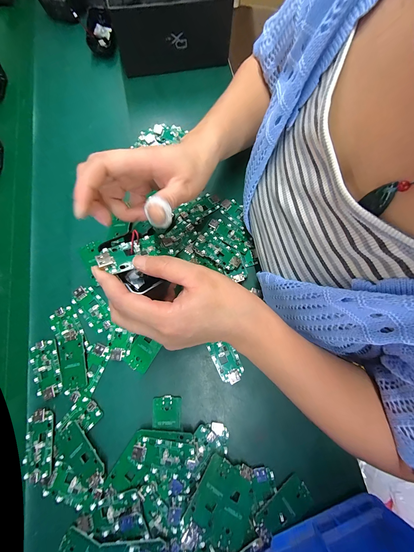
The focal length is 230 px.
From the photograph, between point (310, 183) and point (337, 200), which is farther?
point (310, 183)

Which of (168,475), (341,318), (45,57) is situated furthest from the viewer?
(45,57)

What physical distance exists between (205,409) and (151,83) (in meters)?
0.53

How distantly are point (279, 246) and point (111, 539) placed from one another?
32.5 centimetres

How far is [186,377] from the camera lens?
27.0 centimetres

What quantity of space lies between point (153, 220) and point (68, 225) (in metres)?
0.27

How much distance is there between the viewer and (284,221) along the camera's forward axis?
22.4cm

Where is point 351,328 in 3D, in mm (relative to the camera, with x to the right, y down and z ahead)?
(116, 42, 183)

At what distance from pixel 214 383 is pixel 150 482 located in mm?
116

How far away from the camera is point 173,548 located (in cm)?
21.7

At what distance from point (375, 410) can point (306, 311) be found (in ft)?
0.33

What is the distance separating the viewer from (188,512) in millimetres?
213

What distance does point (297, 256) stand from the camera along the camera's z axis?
215mm

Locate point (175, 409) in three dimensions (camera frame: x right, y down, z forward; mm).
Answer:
(-35, 149, 256)

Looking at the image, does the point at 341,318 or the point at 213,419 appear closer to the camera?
the point at 341,318

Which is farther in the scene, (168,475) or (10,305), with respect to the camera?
(10,305)

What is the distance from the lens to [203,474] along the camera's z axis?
0.758ft

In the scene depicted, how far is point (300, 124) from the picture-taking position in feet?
0.64

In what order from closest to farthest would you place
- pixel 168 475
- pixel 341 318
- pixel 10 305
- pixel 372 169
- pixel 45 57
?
pixel 372 169 < pixel 341 318 < pixel 168 475 < pixel 10 305 < pixel 45 57

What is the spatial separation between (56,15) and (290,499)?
836 millimetres

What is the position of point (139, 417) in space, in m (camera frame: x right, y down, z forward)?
(-0.075, 0.157, 0.256)

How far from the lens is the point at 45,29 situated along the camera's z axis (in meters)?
0.45

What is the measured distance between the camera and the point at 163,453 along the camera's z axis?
0.770ft
